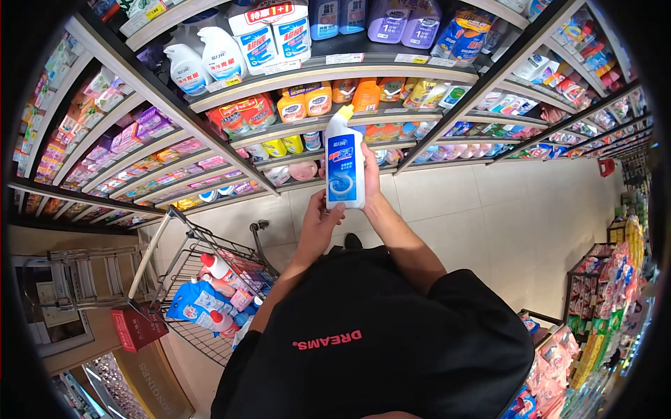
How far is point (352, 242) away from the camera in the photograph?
150.5 cm

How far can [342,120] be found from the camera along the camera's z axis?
43.8 cm

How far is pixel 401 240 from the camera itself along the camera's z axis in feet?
1.412

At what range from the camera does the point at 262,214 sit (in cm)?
153.9

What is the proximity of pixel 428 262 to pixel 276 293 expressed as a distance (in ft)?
1.036

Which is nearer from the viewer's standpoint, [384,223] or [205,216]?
[384,223]

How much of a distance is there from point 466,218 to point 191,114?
197.3 cm

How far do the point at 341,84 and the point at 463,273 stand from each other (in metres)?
0.687

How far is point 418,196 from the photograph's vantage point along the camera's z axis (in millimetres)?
1655

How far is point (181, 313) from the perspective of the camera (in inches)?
26.82

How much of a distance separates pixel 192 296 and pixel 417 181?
1.700 metres

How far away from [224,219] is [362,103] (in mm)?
1329

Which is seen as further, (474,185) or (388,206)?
(474,185)

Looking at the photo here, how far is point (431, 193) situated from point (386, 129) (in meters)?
0.925

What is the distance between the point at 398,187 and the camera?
1635mm

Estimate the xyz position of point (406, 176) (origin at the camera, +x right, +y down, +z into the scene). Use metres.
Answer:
(0.545, -0.302, 1.631)

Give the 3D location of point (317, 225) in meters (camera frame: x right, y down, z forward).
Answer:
(-0.038, 0.022, 0.412)

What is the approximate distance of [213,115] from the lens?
544 mm

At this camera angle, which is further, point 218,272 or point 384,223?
point 218,272

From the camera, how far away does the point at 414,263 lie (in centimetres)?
40.6

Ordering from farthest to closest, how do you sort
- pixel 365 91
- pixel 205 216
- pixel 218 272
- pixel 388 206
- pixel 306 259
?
1. pixel 205 216
2. pixel 218 272
3. pixel 365 91
4. pixel 388 206
5. pixel 306 259

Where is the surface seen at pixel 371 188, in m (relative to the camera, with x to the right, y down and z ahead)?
(0.070, -0.053, 0.439)

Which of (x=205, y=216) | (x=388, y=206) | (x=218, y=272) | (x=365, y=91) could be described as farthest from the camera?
(x=205, y=216)
